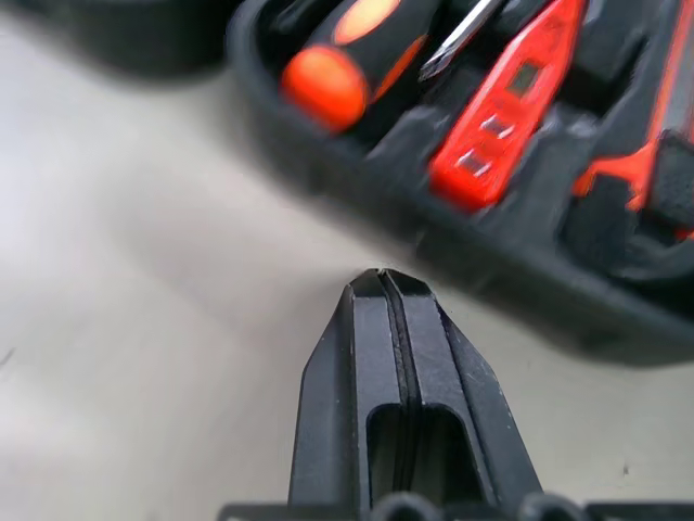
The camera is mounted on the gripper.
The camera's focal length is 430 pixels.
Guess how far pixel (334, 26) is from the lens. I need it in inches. 3.9 in.
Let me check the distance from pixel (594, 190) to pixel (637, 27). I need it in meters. Around 0.055 m.
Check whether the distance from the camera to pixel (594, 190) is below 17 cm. Yep.
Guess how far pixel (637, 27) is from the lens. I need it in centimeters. It's 11.6 cm away.
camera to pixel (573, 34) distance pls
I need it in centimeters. Close to 10.8 cm.
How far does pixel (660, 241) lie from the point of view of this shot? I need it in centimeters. It's roughly 9.6 cm from the lens.
